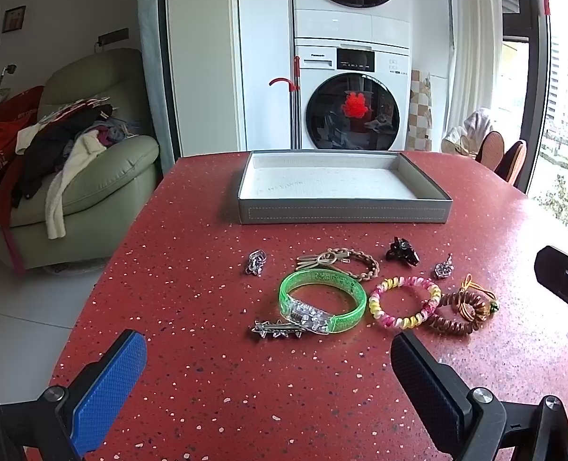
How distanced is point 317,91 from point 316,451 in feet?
4.74

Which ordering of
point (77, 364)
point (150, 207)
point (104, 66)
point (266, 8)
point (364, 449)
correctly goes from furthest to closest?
point (104, 66)
point (266, 8)
point (150, 207)
point (77, 364)
point (364, 449)

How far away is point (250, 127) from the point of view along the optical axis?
1457 mm

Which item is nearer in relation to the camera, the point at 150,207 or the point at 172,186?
the point at 150,207

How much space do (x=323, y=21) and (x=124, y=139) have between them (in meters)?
1.07

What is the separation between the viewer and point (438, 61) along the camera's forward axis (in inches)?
52.83

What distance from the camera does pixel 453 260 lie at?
0.30m

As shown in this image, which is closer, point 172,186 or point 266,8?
point 172,186

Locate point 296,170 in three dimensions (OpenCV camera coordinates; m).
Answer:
(0.024, -0.109, 0.523)

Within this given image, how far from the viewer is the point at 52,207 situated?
2.670ft

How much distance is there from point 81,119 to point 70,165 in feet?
0.86

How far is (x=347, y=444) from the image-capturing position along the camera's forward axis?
0.472ft

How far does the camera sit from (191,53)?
0.97 metres

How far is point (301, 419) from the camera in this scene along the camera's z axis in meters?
0.16

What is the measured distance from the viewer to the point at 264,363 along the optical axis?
19.9cm

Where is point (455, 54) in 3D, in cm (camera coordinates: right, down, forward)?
(101.8, -104.9, 126.3)

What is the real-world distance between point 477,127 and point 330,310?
1.22 metres
